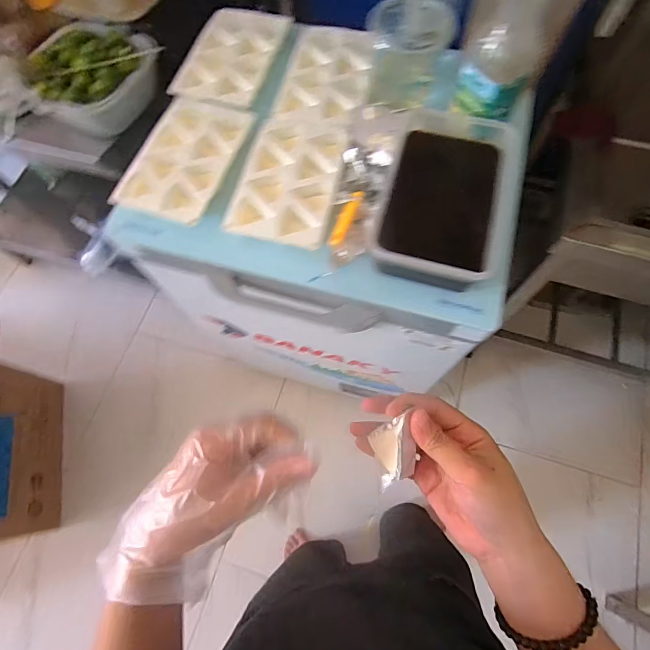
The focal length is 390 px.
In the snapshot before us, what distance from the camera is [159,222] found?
0.59 meters

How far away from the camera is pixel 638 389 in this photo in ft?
3.87

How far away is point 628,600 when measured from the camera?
1051 mm

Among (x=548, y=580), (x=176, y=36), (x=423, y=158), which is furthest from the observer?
(x=176, y=36)

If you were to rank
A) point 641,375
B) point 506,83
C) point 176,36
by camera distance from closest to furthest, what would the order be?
point 506,83 < point 176,36 < point 641,375

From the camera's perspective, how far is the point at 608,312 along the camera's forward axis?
1.11m

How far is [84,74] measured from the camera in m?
0.68

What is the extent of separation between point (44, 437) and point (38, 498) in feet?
0.55

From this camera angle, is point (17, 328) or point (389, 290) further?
point (17, 328)

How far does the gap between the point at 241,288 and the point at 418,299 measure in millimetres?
268

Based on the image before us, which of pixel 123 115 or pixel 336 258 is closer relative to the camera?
pixel 336 258

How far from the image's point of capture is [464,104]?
577 mm

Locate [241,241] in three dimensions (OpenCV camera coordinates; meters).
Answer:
(-0.122, -0.123, 0.577)

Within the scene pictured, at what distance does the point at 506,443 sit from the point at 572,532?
0.29 meters

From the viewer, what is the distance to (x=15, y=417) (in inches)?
43.44

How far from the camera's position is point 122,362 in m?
1.36

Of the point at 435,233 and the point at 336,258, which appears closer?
the point at 336,258

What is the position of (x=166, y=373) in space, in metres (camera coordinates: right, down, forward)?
(-0.553, 0.170, 1.369)

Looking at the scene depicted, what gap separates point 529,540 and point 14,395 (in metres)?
1.31

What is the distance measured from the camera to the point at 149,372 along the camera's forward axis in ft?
4.47

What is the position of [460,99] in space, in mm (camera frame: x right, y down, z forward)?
(204, -339, 579)

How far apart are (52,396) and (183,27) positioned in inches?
43.21

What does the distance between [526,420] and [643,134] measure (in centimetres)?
84.7
